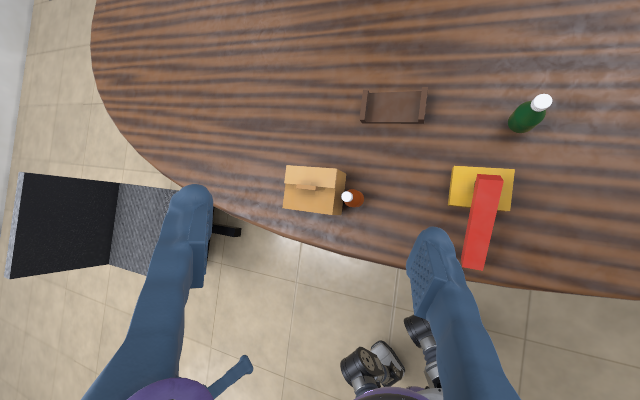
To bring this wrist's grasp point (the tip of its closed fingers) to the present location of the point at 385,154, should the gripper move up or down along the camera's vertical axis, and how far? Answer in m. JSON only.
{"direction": "up", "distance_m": 0.151}

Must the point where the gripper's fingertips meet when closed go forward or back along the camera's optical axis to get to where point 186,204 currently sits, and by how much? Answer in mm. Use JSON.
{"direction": "back", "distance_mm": 27}

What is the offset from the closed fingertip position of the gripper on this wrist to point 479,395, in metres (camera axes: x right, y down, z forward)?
(0.041, 0.033, -0.070)

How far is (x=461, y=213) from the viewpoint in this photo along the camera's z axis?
0.706 meters

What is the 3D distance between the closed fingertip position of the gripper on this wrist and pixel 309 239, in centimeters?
73.5

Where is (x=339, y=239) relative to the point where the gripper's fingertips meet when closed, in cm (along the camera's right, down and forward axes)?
(6.2, 10.8, 68.9)

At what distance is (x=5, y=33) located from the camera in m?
2.921

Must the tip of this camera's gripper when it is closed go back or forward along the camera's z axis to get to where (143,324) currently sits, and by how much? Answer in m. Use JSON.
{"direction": "back", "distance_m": 0.073}

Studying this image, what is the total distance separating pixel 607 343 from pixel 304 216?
1424 mm

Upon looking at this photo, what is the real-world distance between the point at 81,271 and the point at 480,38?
3.375 m

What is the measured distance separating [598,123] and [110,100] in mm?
1812

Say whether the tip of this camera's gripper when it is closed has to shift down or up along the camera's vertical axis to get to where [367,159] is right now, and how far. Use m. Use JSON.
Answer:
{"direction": "up", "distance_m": 0.139}

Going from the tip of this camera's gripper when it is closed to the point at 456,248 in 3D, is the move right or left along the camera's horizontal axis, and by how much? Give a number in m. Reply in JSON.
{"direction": "right", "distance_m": 0.366}

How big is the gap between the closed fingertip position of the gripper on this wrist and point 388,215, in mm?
672

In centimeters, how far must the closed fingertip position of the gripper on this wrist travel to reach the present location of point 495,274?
71.9

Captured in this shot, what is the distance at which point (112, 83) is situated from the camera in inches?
50.42

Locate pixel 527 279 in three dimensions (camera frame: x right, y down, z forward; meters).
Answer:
(0.507, 0.194, 0.646)

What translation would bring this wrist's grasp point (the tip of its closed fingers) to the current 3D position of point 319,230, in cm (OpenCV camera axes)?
(0.0, 8.3, 71.5)

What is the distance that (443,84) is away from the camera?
74.2 cm

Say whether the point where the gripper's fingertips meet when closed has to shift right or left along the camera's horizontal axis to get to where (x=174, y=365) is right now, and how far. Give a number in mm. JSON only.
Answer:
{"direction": "left", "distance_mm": 30}
